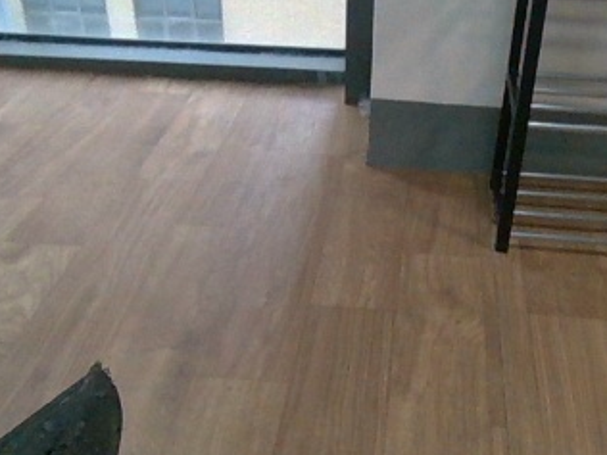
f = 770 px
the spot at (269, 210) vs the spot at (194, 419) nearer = spot at (194, 419)
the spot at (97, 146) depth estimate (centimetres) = 137.8
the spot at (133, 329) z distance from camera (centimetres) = 92.3
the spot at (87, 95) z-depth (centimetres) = 159.1
